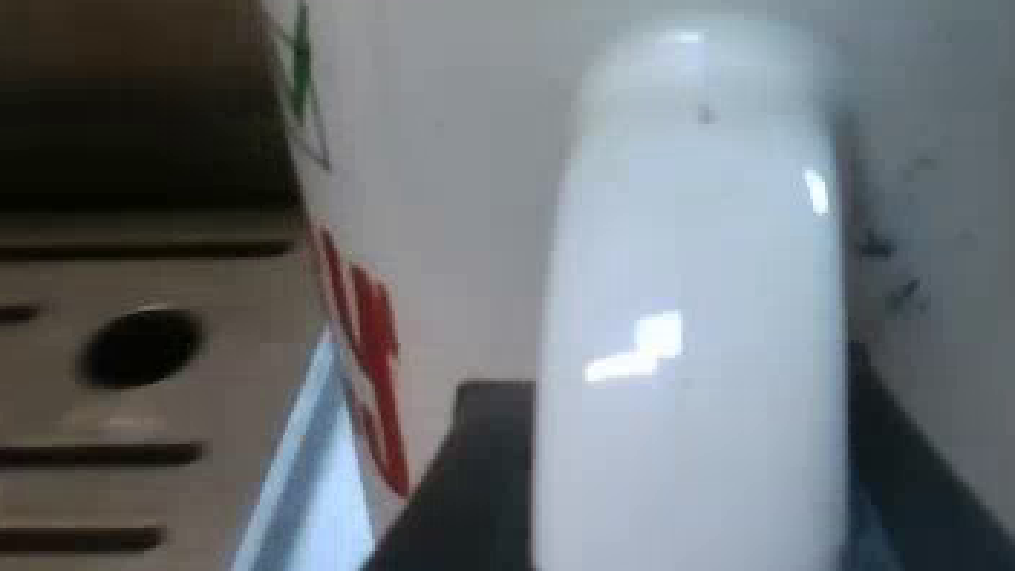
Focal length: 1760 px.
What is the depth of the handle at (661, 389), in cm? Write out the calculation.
Actual size ≈ 1.6 cm
Opposite edges: (540, 389), (843, 389)
Size in the image = 843 - 540 = 303 px
Distance = focal length × actual size / size in the image = 1760 × 1.6 / 303 = 9.3 cm
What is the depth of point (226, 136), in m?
0.33
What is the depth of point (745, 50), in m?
0.12
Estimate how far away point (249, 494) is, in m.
0.25
